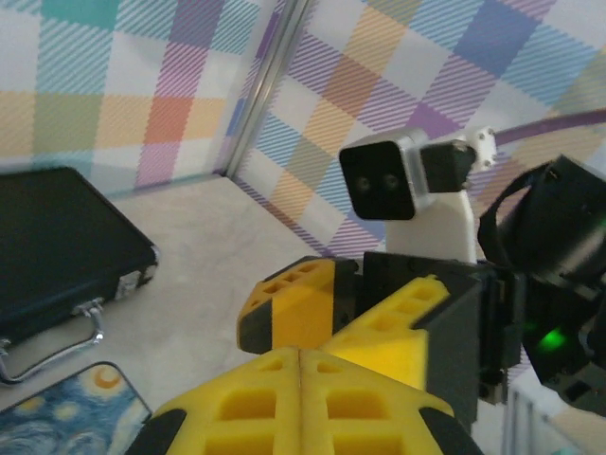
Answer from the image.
- So how far is the point at (194, 356) from the tin at pixel (66, 417) (centimeters)?
- 18.2 cm
- Pick the nearer of the point at (491, 369) and the tin at pixel (66, 417).
- the point at (491, 369)
- Judge whether the point at (436, 14) lies more than 80 cm away from the camera. Return a boolean.
- false
- What is the depth value of the point at (577, 66) (centimeters)?
- 53.3 cm
- The point at (523, 405) and the point at (194, 356): which of them is farther from the lens?
- the point at (523, 405)
- Is the point at (265, 409) farther from the camera than the point at (592, 201), or is it the other way around?
- the point at (592, 201)
